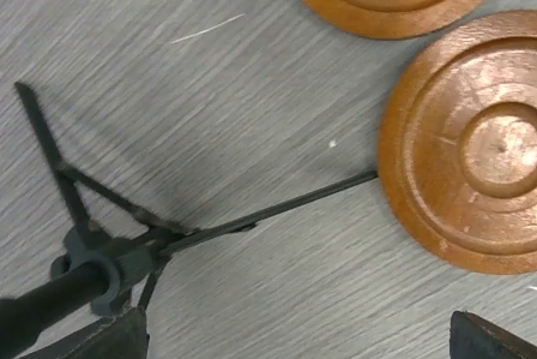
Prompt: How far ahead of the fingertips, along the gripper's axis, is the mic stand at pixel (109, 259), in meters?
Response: 0.050 meters

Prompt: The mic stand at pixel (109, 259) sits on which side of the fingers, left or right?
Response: left

